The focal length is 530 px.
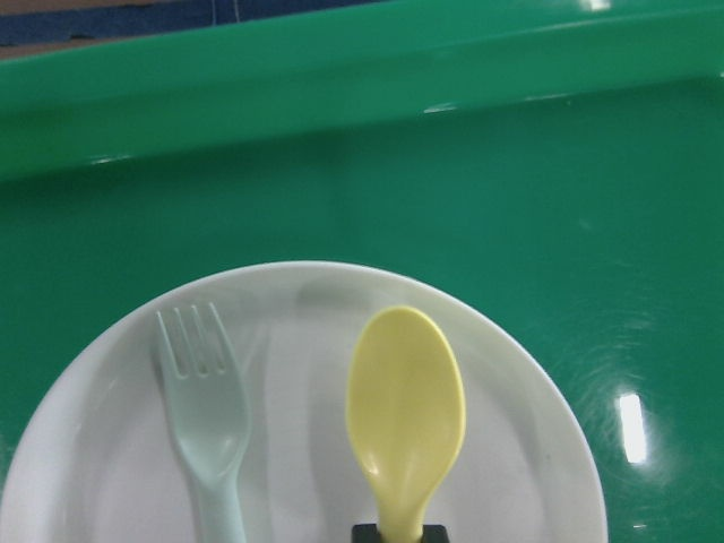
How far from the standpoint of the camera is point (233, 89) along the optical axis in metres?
0.145

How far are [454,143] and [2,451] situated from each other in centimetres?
18.1

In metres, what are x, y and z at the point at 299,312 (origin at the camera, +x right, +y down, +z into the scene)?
(-0.020, 0.012, 0.170)

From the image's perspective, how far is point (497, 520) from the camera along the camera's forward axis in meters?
0.175

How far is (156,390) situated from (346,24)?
125 mm

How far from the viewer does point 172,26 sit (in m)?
0.169

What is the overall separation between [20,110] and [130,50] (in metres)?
0.034

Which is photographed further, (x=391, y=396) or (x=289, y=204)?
(x=289, y=204)

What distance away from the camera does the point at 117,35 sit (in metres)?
0.168

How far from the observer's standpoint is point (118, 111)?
146mm

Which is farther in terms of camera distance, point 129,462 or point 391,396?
point 129,462

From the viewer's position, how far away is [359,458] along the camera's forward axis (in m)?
0.143

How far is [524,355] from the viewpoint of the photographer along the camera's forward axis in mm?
158

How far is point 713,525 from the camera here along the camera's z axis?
0.601 feet

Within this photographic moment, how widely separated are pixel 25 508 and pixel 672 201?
0.753ft

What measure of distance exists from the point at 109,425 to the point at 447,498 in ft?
0.370

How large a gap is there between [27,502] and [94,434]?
0.026 m

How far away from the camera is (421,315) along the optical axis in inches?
6.04

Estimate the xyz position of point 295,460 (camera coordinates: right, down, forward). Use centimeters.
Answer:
(-2.2, 6.2, 17.4)

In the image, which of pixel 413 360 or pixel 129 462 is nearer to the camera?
pixel 413 360

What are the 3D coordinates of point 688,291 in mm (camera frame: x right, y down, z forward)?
(112, 6, 180)
